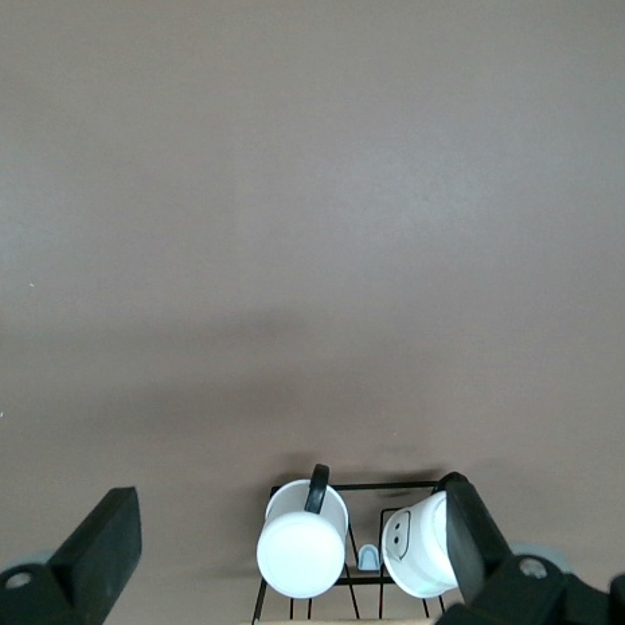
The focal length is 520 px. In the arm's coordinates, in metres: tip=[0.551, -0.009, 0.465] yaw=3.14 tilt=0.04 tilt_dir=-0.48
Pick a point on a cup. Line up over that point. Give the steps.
Cup: pixel (303, 538)
Going straight down, the gripper lands at: (330, 316)
Gap right in the image ≈ -0.026 m
Gap up in the image ≈ -0.198 m
Image right, in the arm's axes = (cos(yaw), sin(yaw)) = (cos(3.14), sin(3.14)) = (-1.000, 0.002)
Image up, in the arm's axes = (-sin(yaw), cos(yaw)) = (-0.002, -1.000)
Move = gap right * image right + gap up * image up = -0.026 * (-1.000, 0.002) + (-0.198) * (-0.002, -1.000) = (0.026, 0.198) m
Goal = tip + move = (0.551, -0.009) + (0.026, 0.198) = (0.577, 0.189) m
Distance to move = sqrt(0.026^2 + 0.198^2) = 0.200 m
Already lined up (within 0.02 m)? 0.200 >= 0.02, so no
